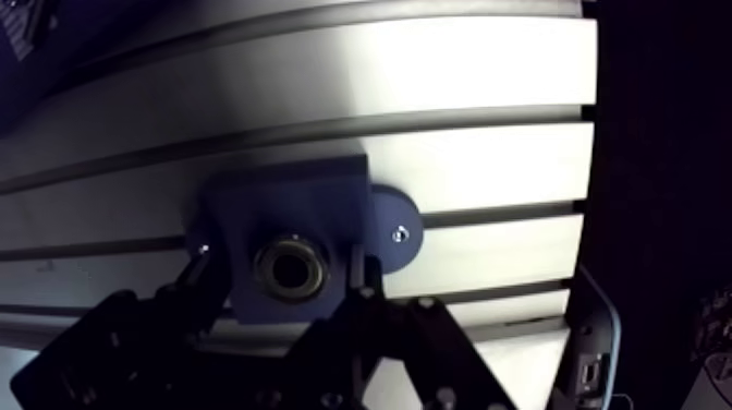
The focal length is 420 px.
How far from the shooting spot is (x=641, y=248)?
1.270 metres

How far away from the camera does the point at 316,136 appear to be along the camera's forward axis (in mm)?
186

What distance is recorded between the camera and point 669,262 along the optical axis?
4.276 feet

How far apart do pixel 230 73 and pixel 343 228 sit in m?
0.084

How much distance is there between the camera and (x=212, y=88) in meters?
0.172

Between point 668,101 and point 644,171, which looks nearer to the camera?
point 668,101

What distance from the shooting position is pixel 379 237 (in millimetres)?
193

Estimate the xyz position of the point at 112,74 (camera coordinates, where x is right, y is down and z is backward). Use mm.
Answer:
(-120, -68, -167)

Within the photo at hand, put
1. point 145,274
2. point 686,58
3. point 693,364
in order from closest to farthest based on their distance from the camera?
point 145,274
point 686,58
point 693,364

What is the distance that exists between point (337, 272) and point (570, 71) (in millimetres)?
140

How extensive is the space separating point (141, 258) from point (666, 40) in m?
1.386

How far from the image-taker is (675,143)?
3.550 ft

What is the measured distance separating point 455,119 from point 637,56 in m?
1.171

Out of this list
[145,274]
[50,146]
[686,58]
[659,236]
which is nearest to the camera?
[50,146]

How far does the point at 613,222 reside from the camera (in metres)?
1.221

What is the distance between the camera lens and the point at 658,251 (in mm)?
1279

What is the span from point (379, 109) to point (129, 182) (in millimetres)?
133

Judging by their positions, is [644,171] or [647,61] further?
[644,171]

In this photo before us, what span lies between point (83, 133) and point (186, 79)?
0.070 m

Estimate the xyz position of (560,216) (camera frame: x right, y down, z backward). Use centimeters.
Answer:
(10.3, 0.0, -19.9)

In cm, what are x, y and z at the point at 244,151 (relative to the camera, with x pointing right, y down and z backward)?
(-5.4, -3.0, -18.6)

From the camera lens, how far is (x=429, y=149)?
185 mm
